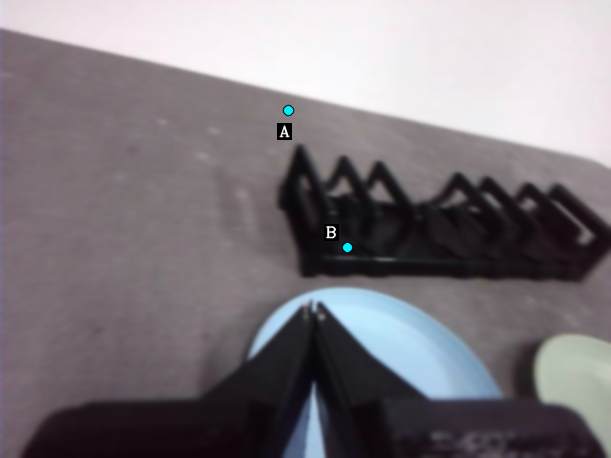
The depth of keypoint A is 71 centimetres.
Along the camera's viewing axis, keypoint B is 42 centimetres out.
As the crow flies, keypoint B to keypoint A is 37 centimetres.
